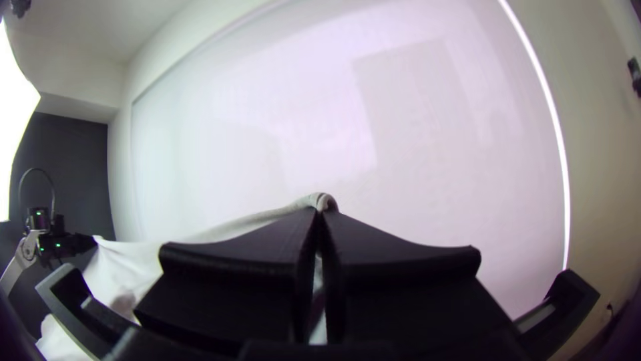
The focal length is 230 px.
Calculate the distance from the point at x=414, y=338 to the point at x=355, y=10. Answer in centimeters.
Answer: 75.4 cm
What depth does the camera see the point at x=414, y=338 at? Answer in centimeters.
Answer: 2.5 cm
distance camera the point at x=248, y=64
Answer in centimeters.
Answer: 72.6 cm
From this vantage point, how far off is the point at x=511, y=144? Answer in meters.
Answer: 0.450 m
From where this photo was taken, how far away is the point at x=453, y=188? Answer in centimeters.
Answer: 50.2 cm
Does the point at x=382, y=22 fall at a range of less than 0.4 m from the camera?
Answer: no
